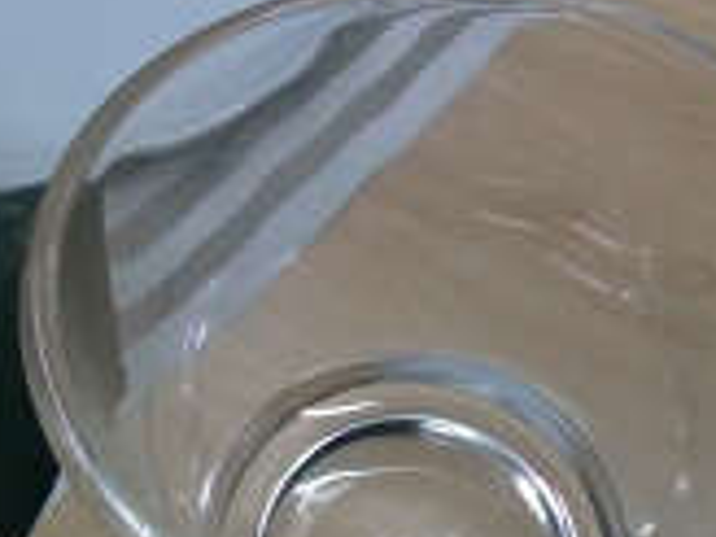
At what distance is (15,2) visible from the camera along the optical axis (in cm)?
34.1

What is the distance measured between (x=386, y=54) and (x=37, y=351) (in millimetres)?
59

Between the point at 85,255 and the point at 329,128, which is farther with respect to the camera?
the point at 329,128

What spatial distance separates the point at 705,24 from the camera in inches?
12.37

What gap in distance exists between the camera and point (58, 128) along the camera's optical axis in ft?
0.990

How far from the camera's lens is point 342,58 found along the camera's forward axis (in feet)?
0.374

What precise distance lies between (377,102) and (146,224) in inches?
1.41

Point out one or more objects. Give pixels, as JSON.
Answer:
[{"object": "clear round drinking glass", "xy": [469, 351]}]

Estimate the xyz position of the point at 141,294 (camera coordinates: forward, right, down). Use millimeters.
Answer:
(108, -24, 3)

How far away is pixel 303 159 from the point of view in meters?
0.125

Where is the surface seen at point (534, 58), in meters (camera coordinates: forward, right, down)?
(0.114, 0.022, -0.026)

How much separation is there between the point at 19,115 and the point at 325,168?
212mm

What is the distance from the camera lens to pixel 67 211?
8.5 cm

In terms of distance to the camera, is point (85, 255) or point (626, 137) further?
point (626, 137)

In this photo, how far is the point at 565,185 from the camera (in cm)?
12.7

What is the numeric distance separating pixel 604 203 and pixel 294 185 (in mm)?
41

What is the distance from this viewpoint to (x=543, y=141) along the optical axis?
123 mm
